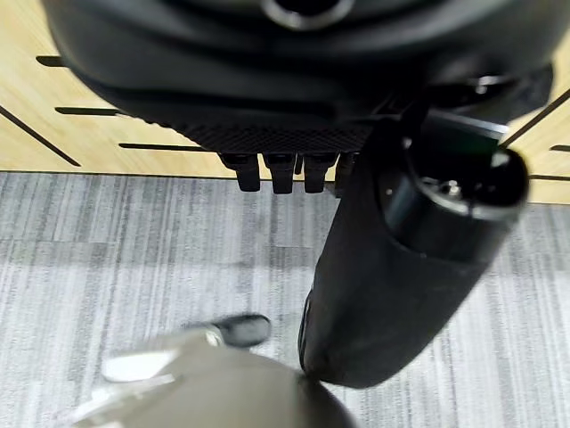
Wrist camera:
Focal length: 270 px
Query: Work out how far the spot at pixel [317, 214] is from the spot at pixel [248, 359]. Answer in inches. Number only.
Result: 22.3
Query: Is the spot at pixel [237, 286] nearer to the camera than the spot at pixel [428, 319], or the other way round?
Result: spot at pixel [428, 319]
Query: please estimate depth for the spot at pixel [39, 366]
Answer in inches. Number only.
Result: 21.9
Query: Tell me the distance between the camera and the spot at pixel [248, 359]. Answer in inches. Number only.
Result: 5.4
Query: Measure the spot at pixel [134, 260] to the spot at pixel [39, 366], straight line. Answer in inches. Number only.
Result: 11.0
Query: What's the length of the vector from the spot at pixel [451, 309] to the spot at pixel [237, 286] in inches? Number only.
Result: 24.0
